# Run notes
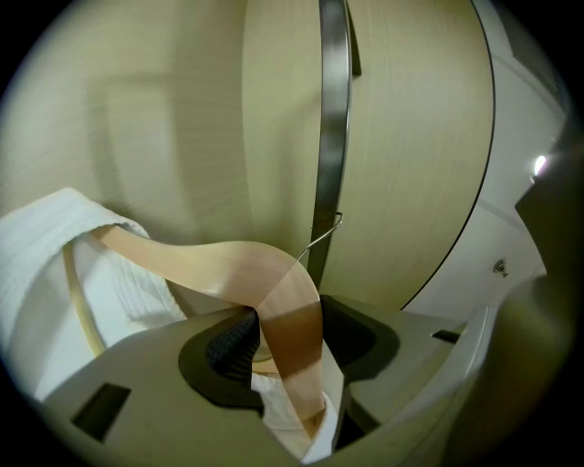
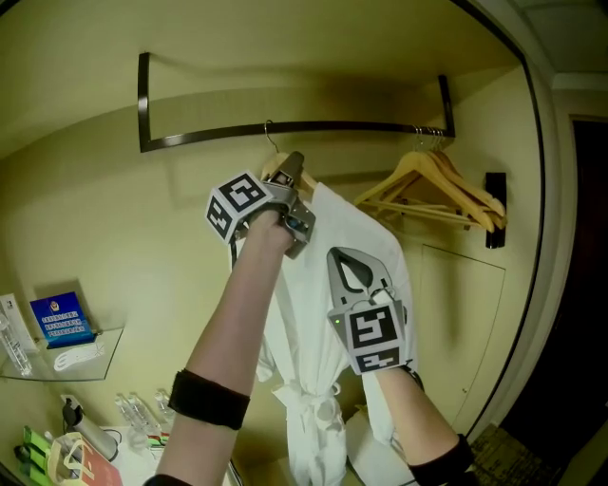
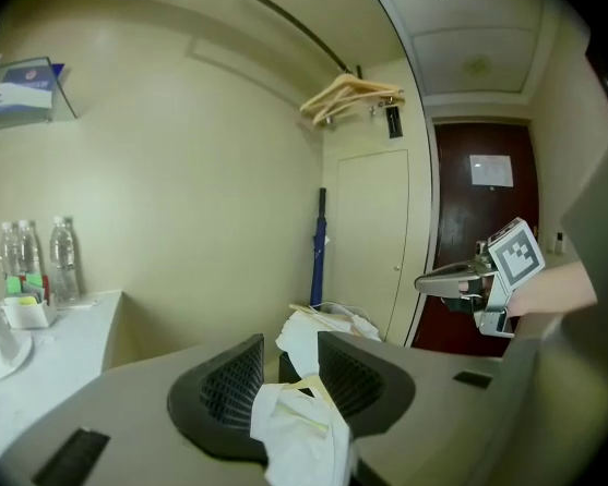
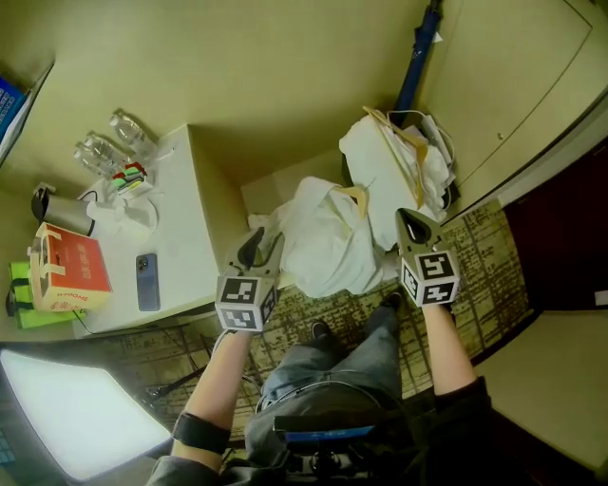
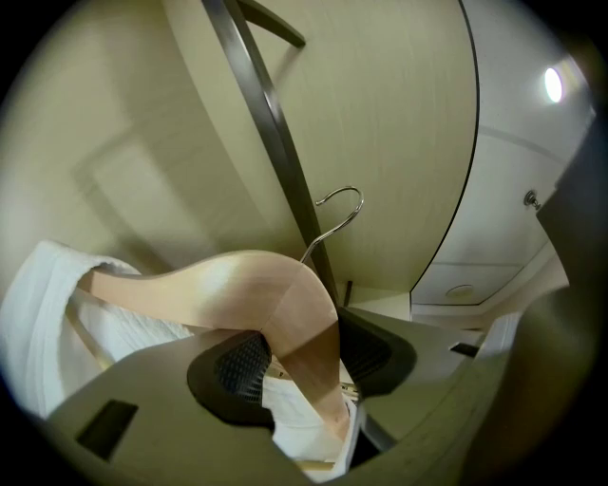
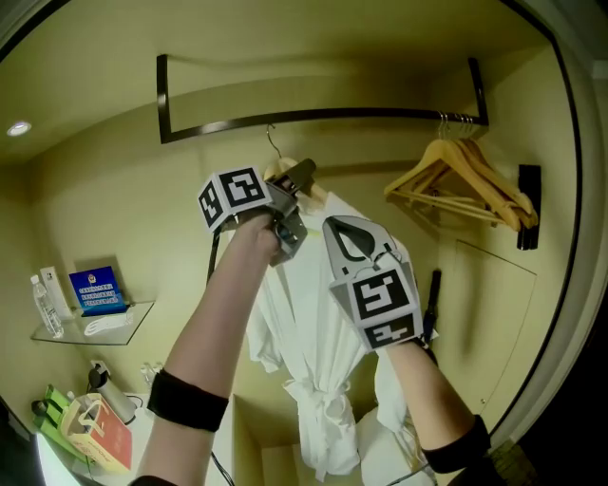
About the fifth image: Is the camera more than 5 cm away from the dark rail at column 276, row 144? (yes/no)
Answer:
Yes
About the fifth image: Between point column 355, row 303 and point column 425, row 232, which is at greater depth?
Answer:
point column 355, row 303
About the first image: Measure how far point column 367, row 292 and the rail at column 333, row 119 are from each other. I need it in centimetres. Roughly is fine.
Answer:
46
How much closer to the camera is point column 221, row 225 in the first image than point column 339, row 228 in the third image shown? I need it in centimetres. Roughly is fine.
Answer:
56
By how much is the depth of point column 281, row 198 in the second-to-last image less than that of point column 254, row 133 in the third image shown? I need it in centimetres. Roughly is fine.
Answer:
19
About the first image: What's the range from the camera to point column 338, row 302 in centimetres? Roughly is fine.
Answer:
8
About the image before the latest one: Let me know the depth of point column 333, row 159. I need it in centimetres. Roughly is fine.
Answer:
27
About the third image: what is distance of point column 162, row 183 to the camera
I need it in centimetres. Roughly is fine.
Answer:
37
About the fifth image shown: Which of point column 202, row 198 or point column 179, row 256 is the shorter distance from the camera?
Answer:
point column 179, row 256
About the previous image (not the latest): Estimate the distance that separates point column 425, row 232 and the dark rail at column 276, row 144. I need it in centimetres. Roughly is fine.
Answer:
41
